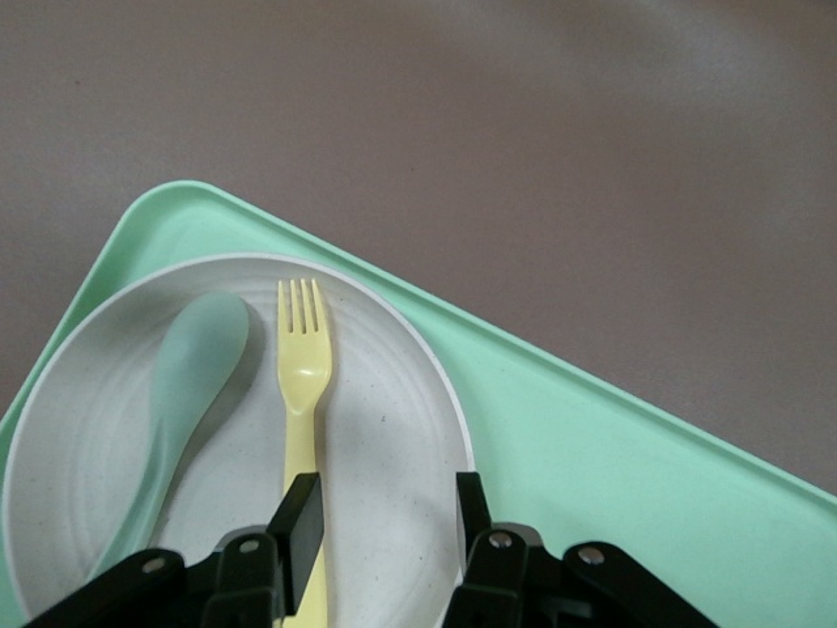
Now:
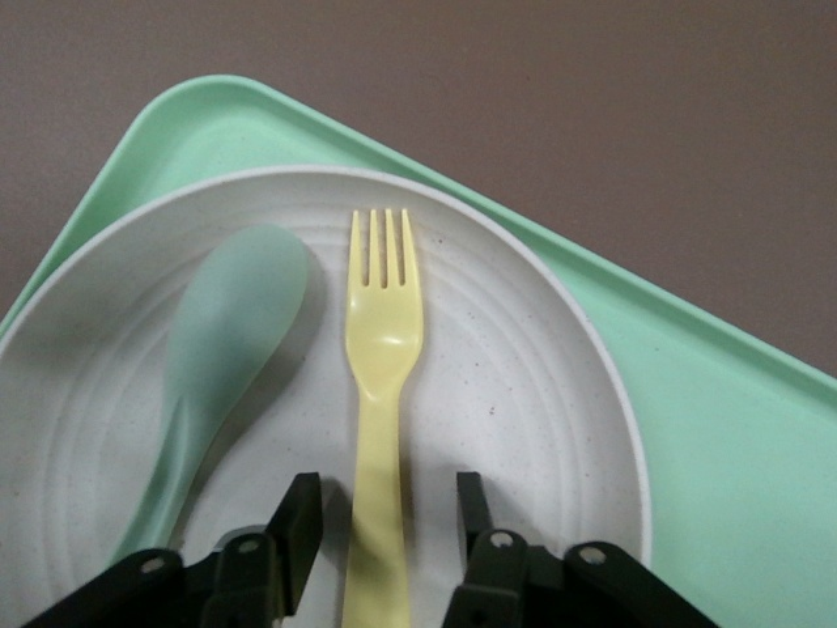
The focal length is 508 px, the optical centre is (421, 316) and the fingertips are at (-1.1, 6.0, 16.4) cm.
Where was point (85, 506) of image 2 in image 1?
[98, 496]
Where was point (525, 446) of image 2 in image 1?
[406, 443]
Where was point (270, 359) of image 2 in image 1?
[226, 386]
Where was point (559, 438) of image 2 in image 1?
[428, 437]
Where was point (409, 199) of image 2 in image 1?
[316, 273]
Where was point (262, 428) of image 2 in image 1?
[221, 436]
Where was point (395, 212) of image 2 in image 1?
[307, 281]
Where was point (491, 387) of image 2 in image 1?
[382, 402]
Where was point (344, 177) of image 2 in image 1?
[271, 260]
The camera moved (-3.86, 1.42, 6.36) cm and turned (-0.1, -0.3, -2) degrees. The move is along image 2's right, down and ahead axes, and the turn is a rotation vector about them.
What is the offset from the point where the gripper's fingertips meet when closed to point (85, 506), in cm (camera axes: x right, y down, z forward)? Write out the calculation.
In image 1: (98, 496)
Lens distortion: small
Without the rotation = (98, 496) rotated by (0.1, 0.3, 2) degrees = (96, 483)
Parallax in y = 483 - 506 = -23 px
Pixels from centre = 483 - 316 = 167 px
Depth = (focal length · move down - pixels from centre · move ahead) / parallax = (508 · 1.42 - 167 · 6.36) / (-23) = (721.36 - 1062.12) / (-23) = -340.76 / (-23) = 14.8 cm
Right of the camera ≈ -10.0 cm
Down from the camera ≈ 5.6 cm
From the fingertips = (right, down, depth) - fingertips = (-10.0, 5.6, 14.8) - (-1.1, 6.0, 16.4) = (-8.9, -0.4, -1.6) cm
Between the fingers? no
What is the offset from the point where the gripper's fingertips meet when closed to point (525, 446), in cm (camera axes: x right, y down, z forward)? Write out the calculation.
In image 1: (406, 443)
Lens distortion: small
Without the rotation = (406, 443) rotated by (0.1, 0.3, 2) degrees = (404, 441)
Parallax in x = 404 - 525 = -121 px
Pixels from centre = 404 - 421 = -17 px
Depth = (focal length · move right - pixels from centre · move ahead) / parallax = (508 · (-3.86) - (-17) · 6.36) / (-121) = (-1960.88 - (-108.12)) / (-121) = -1852.76 / (-121) = 15.3 cm
Right of the camera = (x - centre x) · depth / focal length = (525 - 421) · 15.3 / 508 = 3.1 cm
Down from the camera = (y - centre y) · depth / focal length = (446 - 316) · 15.3 / 508 = 3.9 cm
From the fingertips = (right, down, depth) - fingertips = (3.1, 3.9, 15.3) - (-1.1, 6.0, 16.4) = (4.2, -2.1, -1.1) cm
Between the fingers? no
